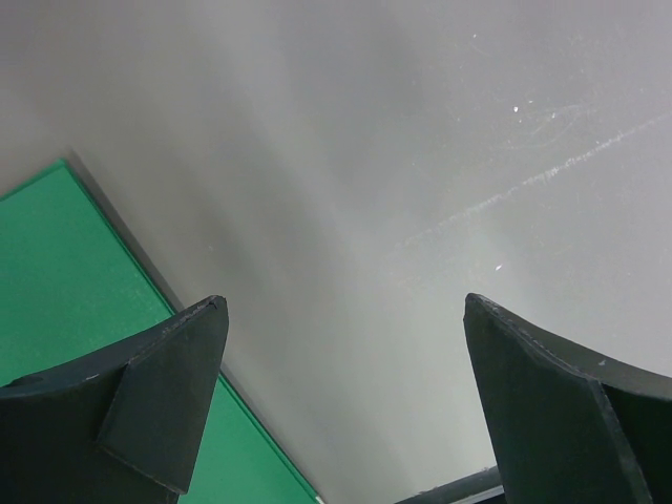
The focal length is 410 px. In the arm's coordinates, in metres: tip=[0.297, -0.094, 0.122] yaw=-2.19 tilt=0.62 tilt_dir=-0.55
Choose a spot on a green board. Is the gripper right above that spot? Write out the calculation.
Green board: at (66, 267)
Where the gripper would land: (354, 240)
Gap right in the image ≈ -0.172 m
Gap up in the image ≈ -0.012 m
Image right, in the arm's axes = (cos(yaw), sin(yaw)) = (cos(-2.19), sin(-2.19)) = (-0.580, -0.814)
Image up, in the arm's axes = (-sin(yaw), cos(yaw)) = (0.814, -0.580)
Move = gap right × image right + gap up × image up = -0.172 × (-0.580, -0.814) + (-0.012) × (0.814, -0.580) = (0.090, 0.147) m
Target = tip + move = (0.297, -0.094) + (0.090, 0.147) = (0.387, 0.053) m
Distance to move = √(0.090² + 0.147²) = 0.172 m
Lined up (within 0.02 m)? 0.172 ≥ 0.02, so no
